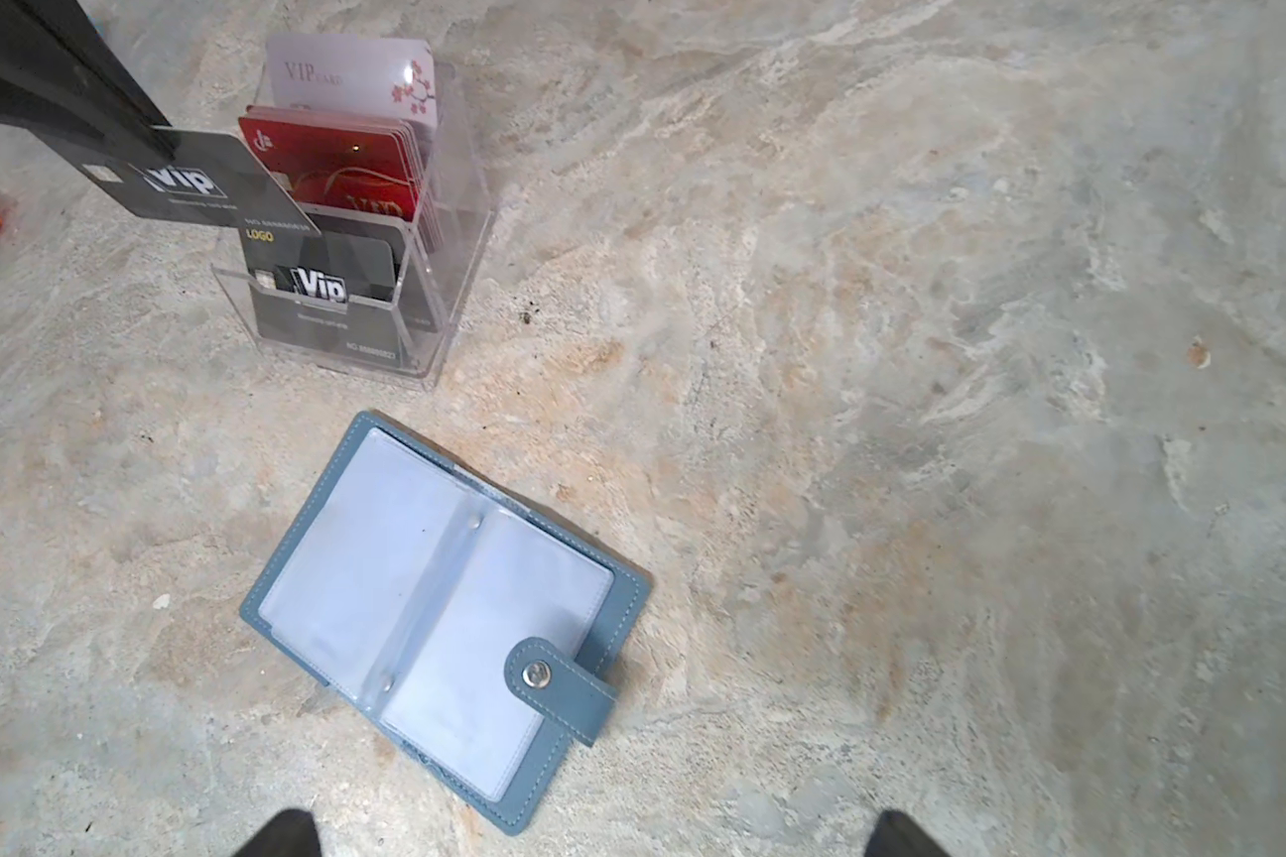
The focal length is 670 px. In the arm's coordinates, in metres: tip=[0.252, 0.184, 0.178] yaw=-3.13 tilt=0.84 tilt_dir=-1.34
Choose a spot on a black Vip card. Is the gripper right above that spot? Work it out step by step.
Black Vip card: at (205, 183)
Where the gripper would land: (681, 775)
Error right in the picture ~ -0.146 m
Error up in the picture ~ 0.187 m
Picture right, in the arm's axes = (cos(yaw), sin(yaw)) = (cos(-3.13), sin(-3.13)) = (-1.000, -0.012)
Picture up, in the arm's axes = (-sin(yaw), cos(yaw)) = (0.012, -1.000)
Move = error right * picture right + error up * picture up = -0.146 * (-1.000, -0.012) + 0.187 * (0.012, -1.000) = (0.148, -0.185) m
Target = tip + move = (0.252, 0.184) + (0.148, -0.185) = (0.400, -0.001) m
Length of the move = sqrt(0.148**2 + (-0.185)**2) = 0.237 m
Lined up (within 0.02 m)? 0.237 >= 0.02, so no
